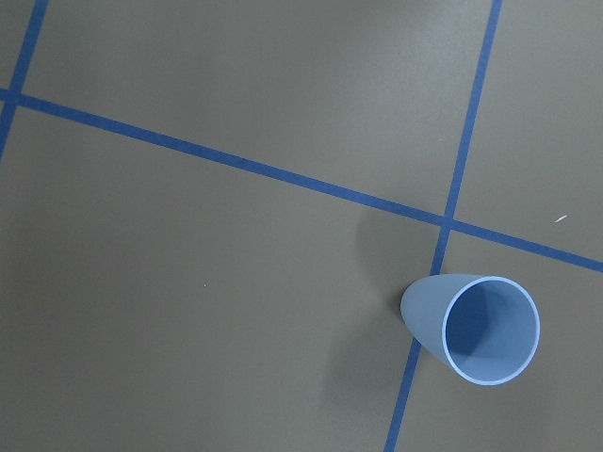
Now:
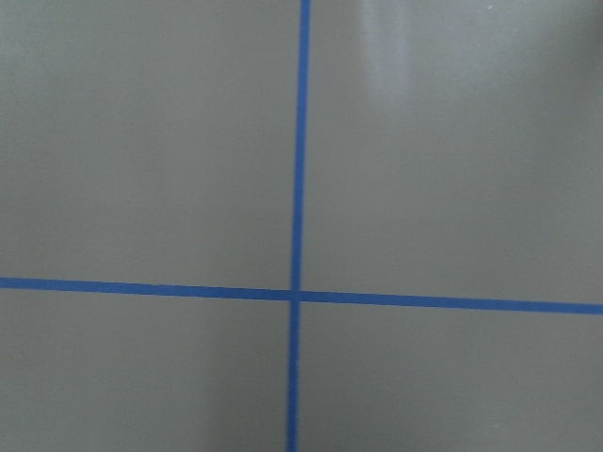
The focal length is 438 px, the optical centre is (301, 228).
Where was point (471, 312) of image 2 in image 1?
[213, 163]
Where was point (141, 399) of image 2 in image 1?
out of view
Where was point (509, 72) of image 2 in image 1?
out of view
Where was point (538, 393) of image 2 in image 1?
[264, 263]
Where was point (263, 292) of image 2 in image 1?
out of view
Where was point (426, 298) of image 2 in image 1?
[166, 136]
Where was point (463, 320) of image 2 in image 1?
[201, 170]
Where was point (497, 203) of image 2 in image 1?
[271, 58]
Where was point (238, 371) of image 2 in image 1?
out of view
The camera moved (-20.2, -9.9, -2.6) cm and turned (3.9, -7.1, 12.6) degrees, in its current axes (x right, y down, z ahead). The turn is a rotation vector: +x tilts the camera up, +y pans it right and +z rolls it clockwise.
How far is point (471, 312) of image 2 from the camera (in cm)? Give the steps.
In image 1: (213, 163)
Lens distortion: small
Corrected for the turn = (213, 163) rotated by (-3.9, 7.1, -12.6) degrees = (260, 208)
Shift in x = 260 - 471 = -211 px
Pixels from centre = 260 - 301 = -41 px
Depth = (focal length * move right - pixels from centre * move ahead) / shift = (438 * (-20.2) - (-41) * (-2.6)) / (-211) = (-8847.6 - 106.6) / (-211) = -8954.2 / (-211) = 42.4 cm
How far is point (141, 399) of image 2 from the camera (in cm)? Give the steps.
In image 1: out of view, so can't triangulate
Depth by eye ≈ 40.7 cm
